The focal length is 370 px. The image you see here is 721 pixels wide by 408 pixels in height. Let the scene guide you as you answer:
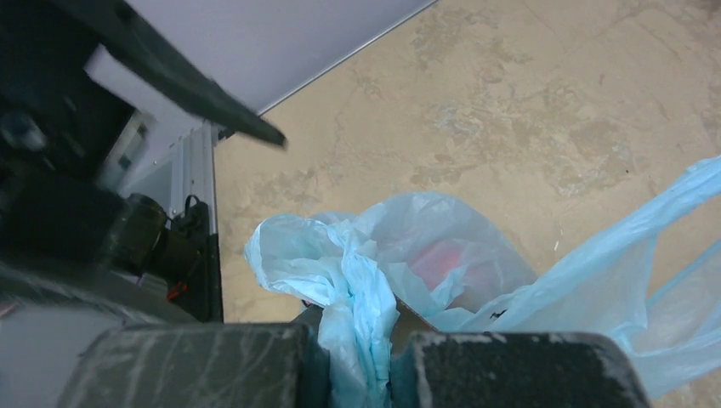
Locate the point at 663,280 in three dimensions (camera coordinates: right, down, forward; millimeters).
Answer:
(231, 56, 285)

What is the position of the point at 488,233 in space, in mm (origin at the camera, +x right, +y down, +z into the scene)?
(111, 22, 338)

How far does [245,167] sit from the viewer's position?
58.7 centimetres

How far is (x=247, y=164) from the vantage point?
1.926 ft

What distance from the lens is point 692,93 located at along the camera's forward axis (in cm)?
33.8

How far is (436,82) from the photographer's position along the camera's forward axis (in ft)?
1.597

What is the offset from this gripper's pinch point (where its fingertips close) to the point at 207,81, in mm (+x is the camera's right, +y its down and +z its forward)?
(-70, -84, 16)

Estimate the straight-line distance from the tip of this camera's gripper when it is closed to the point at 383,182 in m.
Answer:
0.308

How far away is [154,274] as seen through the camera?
1.575 ft

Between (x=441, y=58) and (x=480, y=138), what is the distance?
0.514ft

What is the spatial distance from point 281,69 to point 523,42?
399 millimetres

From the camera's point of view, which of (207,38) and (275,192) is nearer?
(275,192)

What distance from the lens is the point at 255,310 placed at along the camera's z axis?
446 millimetres

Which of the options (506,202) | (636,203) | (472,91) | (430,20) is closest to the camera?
(636,203)

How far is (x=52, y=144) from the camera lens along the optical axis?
0.172m

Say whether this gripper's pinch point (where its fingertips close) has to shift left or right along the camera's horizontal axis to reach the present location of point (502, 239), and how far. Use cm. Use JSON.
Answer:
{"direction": "right", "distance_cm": 12.8}

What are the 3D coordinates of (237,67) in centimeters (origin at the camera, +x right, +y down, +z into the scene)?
(-22.1, -24.1, 62.6)

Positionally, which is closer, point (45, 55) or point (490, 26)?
point (45, 55)

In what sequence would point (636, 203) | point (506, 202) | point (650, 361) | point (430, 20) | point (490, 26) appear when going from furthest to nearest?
1. point (430, 20)
2. point (490, 26)
3. point (506, 202)
4. point (636, 203)
5. point (650, 361)

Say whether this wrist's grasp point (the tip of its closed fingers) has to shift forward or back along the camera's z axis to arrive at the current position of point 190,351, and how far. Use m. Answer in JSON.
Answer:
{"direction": "back", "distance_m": 0.116}

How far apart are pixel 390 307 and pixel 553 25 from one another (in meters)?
0.484

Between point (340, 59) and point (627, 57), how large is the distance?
0.414 m

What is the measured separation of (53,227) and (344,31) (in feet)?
1.848

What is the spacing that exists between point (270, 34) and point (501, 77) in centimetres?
37.7

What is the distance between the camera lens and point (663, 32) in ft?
1.242

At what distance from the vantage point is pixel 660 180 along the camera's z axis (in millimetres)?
317

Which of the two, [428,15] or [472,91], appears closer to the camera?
[472,91]
